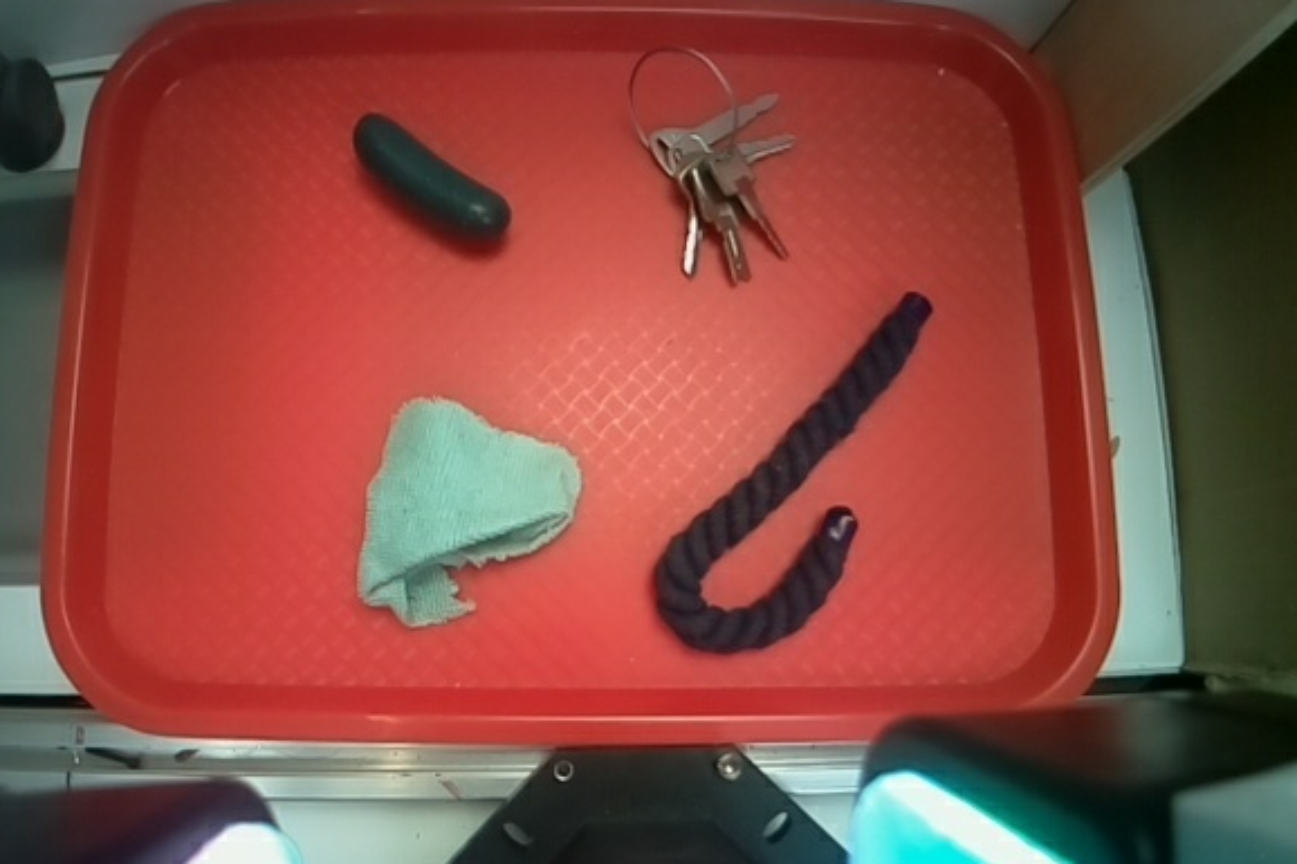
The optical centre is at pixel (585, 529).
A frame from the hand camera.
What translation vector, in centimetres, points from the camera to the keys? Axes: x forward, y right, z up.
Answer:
(31.1, 5.6, 15.3)
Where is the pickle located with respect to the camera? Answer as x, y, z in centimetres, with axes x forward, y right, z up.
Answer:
(29.6, -6.3, 14.2)
